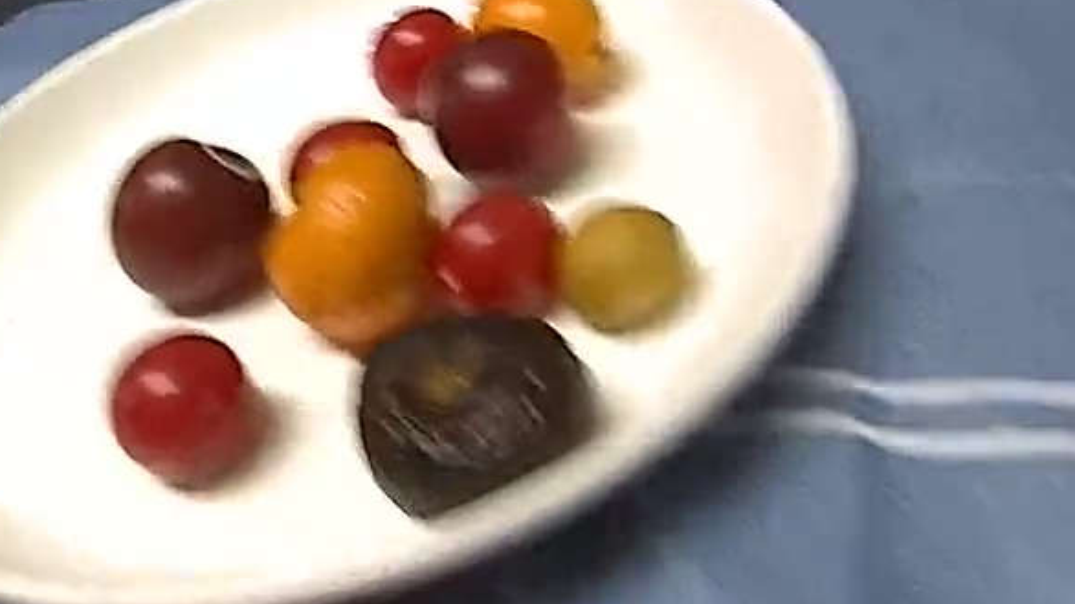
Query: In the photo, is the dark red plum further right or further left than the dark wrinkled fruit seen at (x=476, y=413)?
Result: left
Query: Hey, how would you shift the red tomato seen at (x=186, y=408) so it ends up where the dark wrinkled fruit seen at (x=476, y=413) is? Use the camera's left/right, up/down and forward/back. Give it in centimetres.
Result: right by 5.6 / down by 0.1 / back by 2.4
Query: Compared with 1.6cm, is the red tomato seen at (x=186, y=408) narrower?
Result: Nope
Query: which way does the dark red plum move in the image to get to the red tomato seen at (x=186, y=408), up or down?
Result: down
